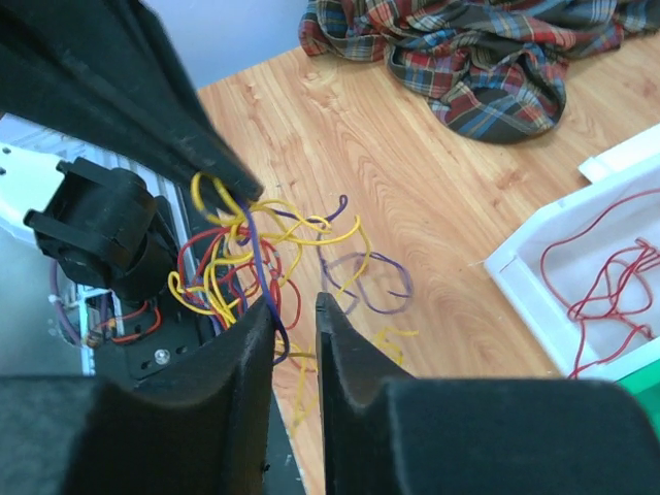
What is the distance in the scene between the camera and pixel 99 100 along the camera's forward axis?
0.112 m

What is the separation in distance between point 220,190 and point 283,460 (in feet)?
0.934

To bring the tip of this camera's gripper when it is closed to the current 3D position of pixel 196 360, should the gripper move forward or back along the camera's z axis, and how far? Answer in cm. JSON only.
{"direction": "back", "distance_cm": 6.1}

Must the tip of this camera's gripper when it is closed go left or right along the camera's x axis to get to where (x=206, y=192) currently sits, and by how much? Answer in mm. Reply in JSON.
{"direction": "left", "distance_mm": 28}

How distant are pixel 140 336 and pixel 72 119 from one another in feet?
1.124

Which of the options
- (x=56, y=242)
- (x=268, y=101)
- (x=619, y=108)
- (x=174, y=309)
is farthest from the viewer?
(x=268, y=101)

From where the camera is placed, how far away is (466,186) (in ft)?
1.452

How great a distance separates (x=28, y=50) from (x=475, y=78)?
453 mm

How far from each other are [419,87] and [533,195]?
176 millimetres

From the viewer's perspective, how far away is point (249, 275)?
437mm

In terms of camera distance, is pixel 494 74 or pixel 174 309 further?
pixel 494 74

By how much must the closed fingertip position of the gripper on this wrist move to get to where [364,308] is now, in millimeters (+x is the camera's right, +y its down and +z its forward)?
(41, 36, 249)

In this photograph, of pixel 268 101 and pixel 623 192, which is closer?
pixel 623 192

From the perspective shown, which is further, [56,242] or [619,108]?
[619,108]

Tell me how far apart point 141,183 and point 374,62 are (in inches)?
13.29

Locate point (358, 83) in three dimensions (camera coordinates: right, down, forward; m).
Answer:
(0.034, -0.201, 0.541)

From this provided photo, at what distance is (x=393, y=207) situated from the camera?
44.5 centimetres

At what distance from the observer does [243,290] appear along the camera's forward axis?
0.430 meters

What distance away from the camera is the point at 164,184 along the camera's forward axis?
517 millimetres

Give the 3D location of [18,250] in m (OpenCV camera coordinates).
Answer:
(-0.365, 0.003, 0.503)

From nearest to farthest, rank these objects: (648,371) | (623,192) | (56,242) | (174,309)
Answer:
(648,371) < (56,242) < (623,192) < (174,309)

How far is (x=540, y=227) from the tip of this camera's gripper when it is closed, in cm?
24.9

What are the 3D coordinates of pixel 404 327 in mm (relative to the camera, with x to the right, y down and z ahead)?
(64, 69, 384)

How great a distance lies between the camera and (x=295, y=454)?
1.146 ft

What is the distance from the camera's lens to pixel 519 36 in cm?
44.4

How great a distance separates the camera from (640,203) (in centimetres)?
36.3

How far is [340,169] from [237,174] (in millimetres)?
349
